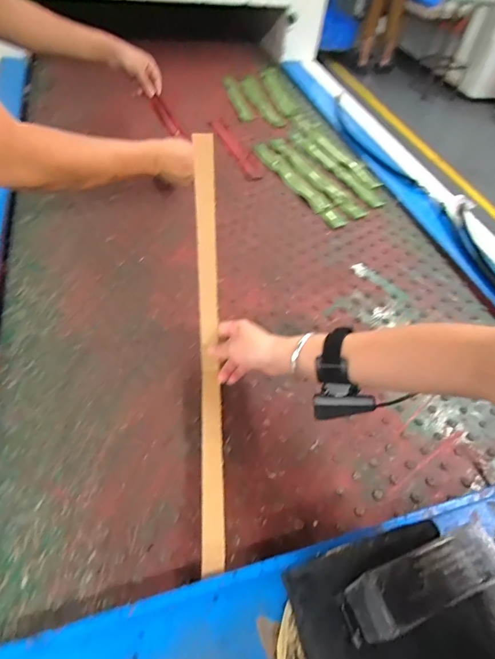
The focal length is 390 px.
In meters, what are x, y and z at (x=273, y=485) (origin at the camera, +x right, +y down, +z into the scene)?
(0.031, 0.185, 0.455)

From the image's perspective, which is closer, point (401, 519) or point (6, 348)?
point (401, 519)

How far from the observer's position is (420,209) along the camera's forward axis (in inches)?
33.49

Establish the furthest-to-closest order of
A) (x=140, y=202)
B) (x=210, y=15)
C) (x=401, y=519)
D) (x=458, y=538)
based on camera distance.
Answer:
(x=210, y=15) > (x=140, y=202) > (x=401, y=519) > (x=458, y=538)

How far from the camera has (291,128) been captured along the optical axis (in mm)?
1069

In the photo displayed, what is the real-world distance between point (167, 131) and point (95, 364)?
23.26 inches

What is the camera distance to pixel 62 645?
1.090 feet

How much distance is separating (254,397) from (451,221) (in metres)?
0.597

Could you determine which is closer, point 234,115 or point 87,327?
point 87,327

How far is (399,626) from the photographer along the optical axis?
11.67 inches

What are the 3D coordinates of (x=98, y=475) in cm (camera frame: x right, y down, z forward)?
(-17.2, 16.9, 44.4)

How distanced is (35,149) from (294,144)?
682 millimetres

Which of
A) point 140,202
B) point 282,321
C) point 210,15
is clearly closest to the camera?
point 282,321

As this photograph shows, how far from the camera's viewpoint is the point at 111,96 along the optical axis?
35.94 inches

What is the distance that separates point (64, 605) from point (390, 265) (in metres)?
0.709

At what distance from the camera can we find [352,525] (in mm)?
438

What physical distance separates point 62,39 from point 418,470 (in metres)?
1.078

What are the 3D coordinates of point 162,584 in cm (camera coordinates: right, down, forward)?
(-8.5, 25.4, 38.4)

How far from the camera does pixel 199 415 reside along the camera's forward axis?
491 mm

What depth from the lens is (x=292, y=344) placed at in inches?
18.04

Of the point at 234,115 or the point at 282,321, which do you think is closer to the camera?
the point at 282,321

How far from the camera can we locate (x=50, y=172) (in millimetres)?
530

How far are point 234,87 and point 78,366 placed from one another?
3.409ft
